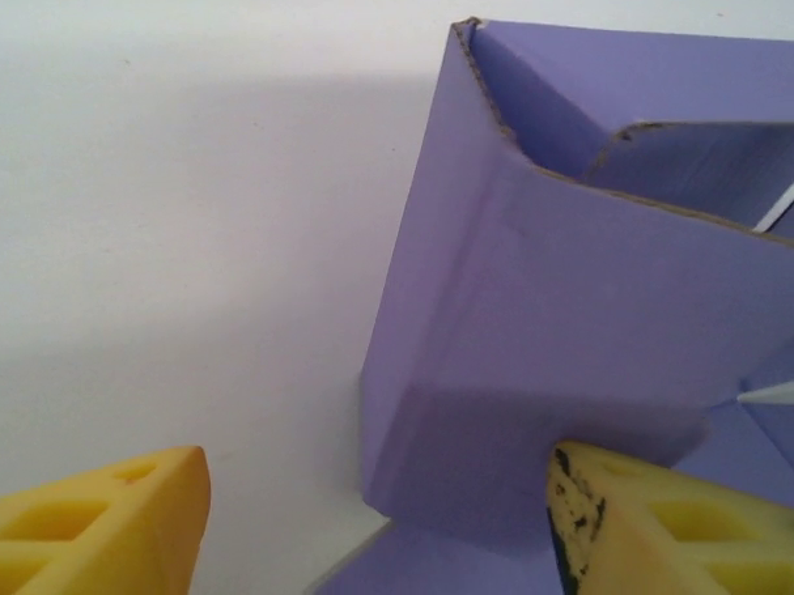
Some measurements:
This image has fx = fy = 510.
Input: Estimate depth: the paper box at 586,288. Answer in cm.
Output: roughly 6.8 centimetres
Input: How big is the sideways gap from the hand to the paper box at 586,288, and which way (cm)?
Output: right 2.7 centimetres
